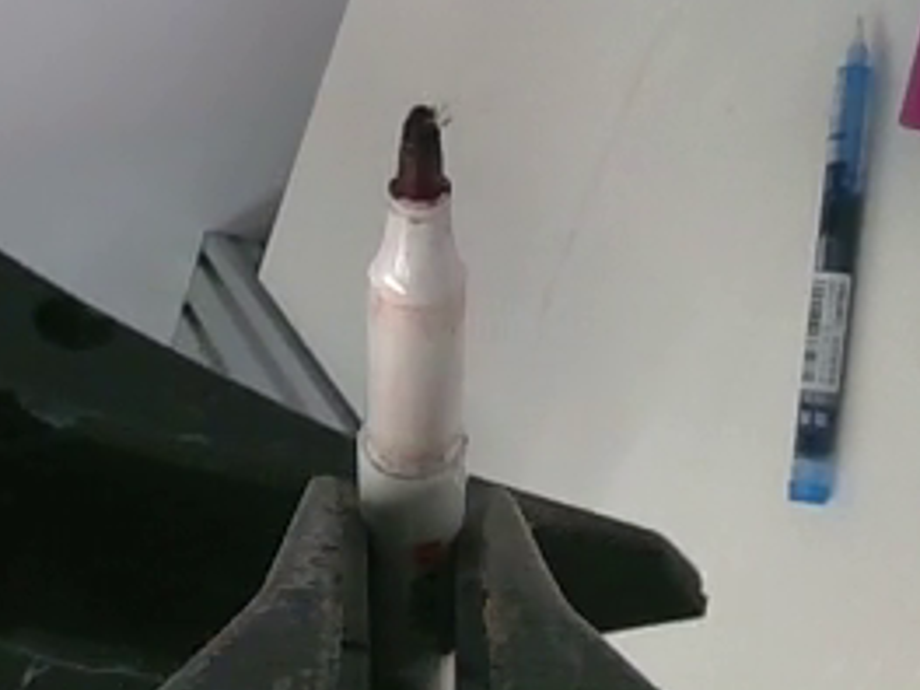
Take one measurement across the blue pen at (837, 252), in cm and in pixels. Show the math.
Physical span ≈ 12.0 cm
Opposite edges: (809, 504), (863, 30)
Apparent span = √((863 − 809)² + (504 − 30)²) = 477 px
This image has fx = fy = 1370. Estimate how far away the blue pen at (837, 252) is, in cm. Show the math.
Distance = focal length × physical span / apparent span = 1370 × 12.0 / 477 = 34.5 cm
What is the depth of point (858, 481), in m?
0.33
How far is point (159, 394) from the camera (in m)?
0.17
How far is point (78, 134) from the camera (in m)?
0.67
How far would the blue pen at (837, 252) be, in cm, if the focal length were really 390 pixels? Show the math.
Distance = focal length × physical span / apparent span = 390 × 12.0 / 477 = 9.8 cm
